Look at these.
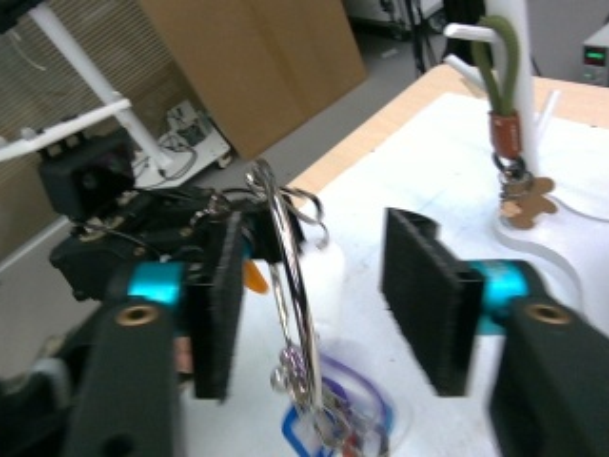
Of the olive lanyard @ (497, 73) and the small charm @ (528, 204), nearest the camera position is the olive lanyard.
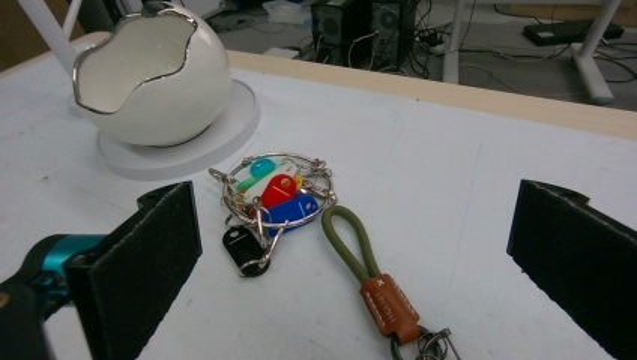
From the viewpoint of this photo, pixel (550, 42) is 1.71 metres away.
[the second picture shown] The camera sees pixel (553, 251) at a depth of 0.08 metres.
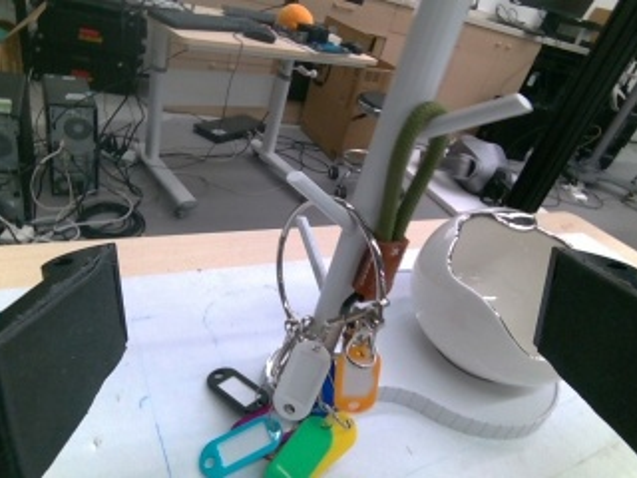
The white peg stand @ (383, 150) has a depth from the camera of 0.20 metres.
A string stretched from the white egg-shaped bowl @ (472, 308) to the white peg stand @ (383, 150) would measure 0.14 metres.
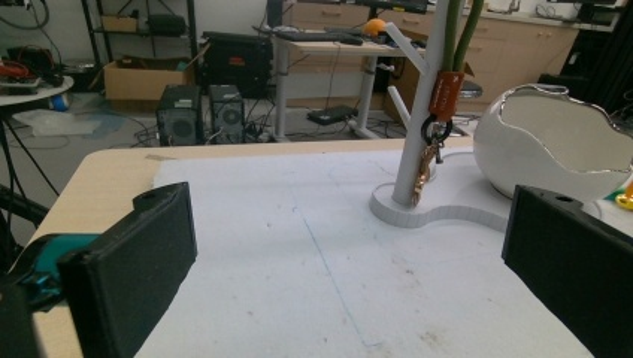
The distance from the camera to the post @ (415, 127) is 0.27 metres.
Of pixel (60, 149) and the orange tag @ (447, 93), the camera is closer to the orange tag @ (447, 93).
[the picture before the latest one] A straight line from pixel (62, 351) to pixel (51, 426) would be 0.01 metres long.
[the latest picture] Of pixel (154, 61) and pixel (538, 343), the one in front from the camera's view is pixel (538, 343).
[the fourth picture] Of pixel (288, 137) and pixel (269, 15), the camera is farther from pixel (288, 137).
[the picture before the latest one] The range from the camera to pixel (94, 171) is 1.48 metres.
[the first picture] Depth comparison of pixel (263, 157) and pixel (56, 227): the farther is pixel (56, 227).
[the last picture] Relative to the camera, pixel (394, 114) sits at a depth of 2.60 metres.
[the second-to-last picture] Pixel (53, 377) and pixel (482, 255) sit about 0.35 metres from each other.
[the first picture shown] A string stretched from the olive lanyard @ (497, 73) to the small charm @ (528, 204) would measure 0.12 metres.
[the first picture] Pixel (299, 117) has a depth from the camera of 1.97 metres.
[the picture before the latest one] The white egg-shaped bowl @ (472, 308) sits 0.28 metres from the camera.
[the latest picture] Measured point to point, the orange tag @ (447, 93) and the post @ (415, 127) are 0.04 metres apart.
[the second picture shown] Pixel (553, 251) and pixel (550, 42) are 2.14 metres apart.
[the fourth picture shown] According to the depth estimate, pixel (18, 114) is 1.96 metres from the camera.
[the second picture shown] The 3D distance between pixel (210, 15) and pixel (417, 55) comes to 1.63 metres.
